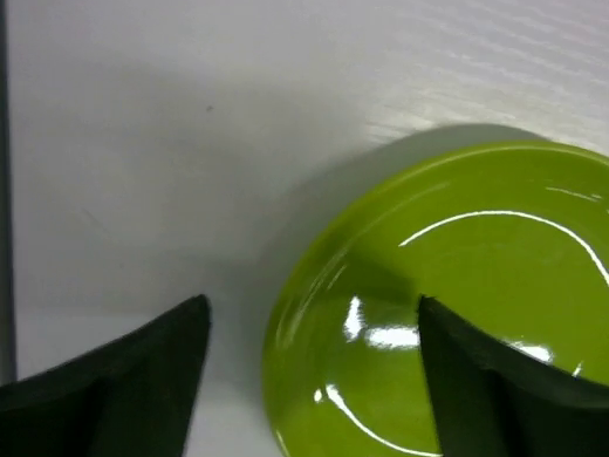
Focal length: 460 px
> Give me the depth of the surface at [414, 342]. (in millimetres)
Roughly 155 millimetres from the viewpoint.
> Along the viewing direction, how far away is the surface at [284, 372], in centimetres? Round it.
It's 15 centimetres away.
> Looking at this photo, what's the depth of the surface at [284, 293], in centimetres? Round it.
It's about 14 centimetres away.
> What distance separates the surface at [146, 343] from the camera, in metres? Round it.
0.10 metres from the camera.
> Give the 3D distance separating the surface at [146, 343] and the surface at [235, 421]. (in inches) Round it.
That's roughly 3 inches.
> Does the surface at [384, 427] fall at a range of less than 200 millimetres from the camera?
yes
